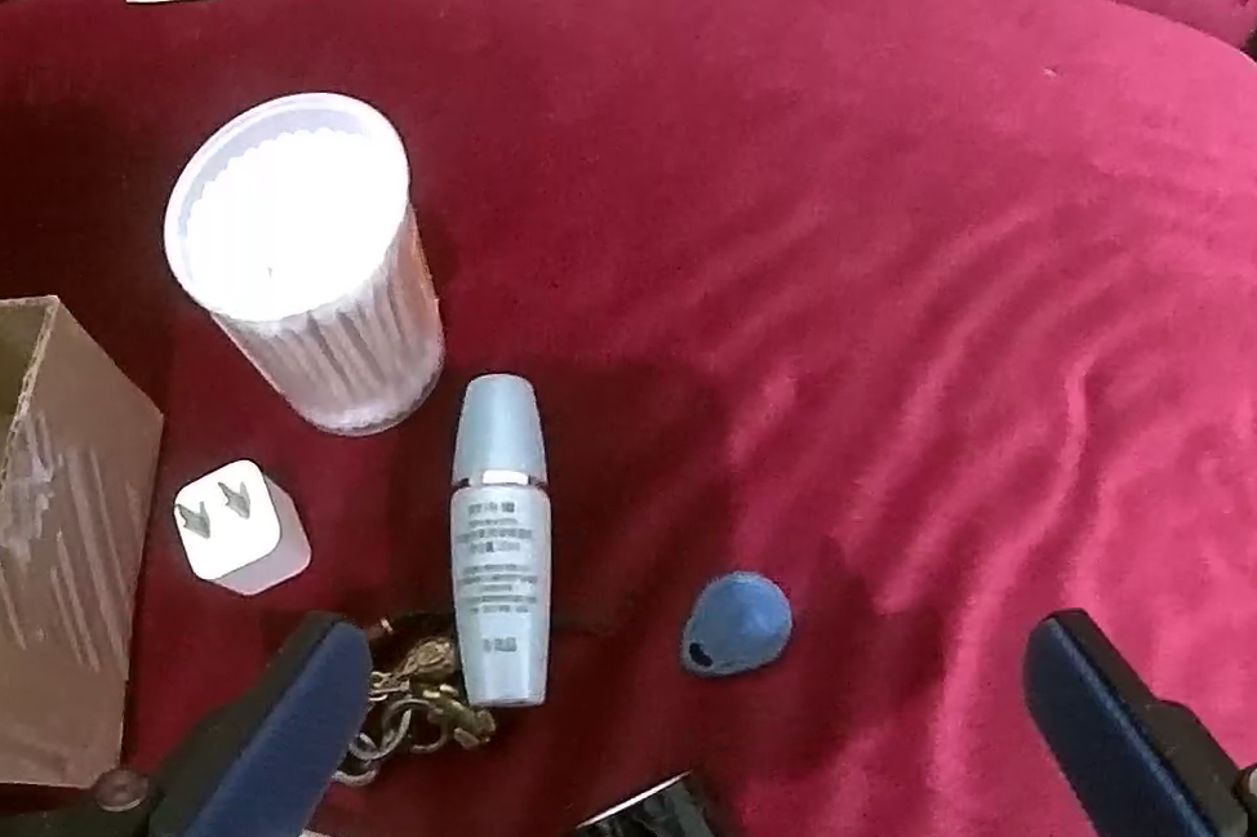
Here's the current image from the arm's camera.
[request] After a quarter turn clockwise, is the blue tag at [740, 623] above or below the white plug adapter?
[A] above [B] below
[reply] B
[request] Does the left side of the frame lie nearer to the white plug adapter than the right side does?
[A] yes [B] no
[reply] A
